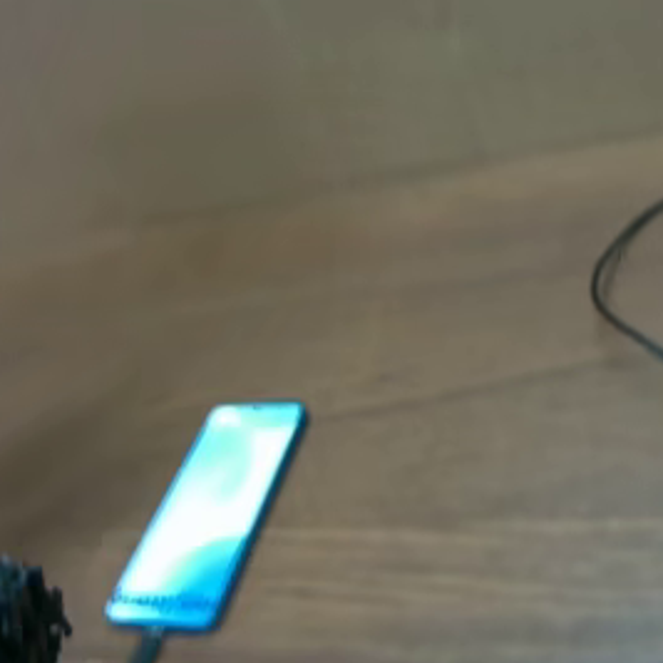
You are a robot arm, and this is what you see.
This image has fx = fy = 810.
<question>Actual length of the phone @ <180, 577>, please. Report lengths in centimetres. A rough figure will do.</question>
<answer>16 cm.</answer>
